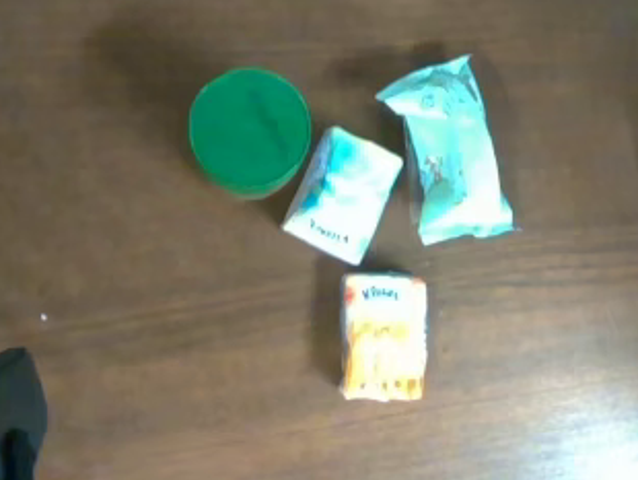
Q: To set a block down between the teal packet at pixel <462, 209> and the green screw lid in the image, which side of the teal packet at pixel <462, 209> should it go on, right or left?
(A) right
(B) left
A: B
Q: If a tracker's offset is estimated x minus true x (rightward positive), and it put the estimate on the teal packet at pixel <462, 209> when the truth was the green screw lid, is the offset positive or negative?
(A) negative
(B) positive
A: B
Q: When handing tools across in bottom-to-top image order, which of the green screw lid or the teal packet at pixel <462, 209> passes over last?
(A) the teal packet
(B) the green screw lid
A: B
